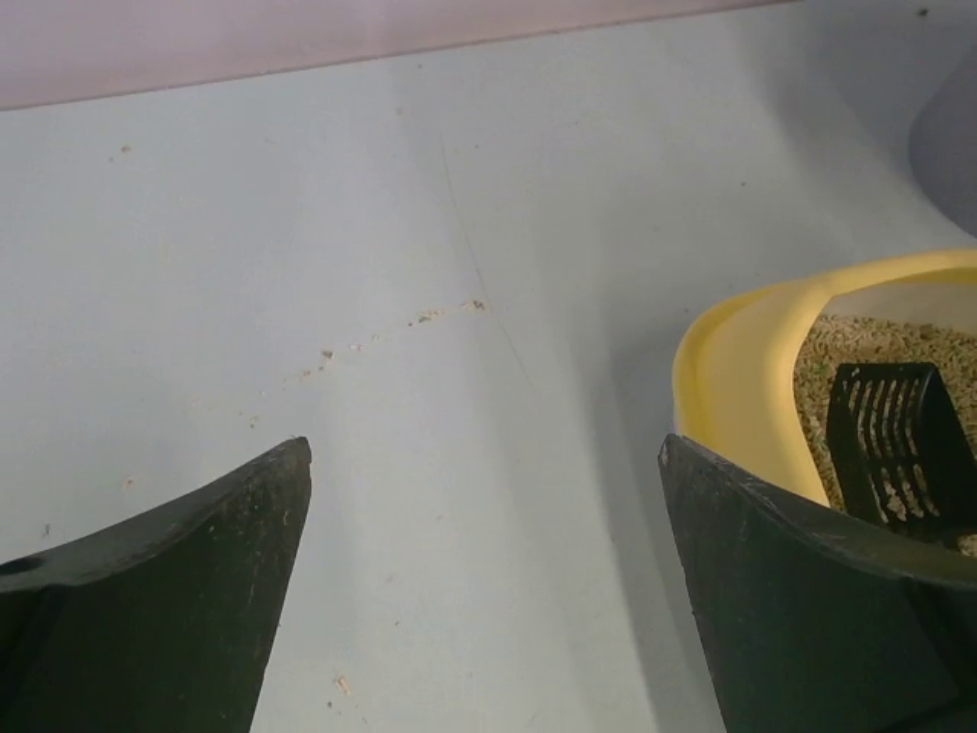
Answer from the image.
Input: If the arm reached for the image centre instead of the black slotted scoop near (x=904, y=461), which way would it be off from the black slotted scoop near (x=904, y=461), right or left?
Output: left
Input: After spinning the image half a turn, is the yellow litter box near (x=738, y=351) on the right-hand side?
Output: no
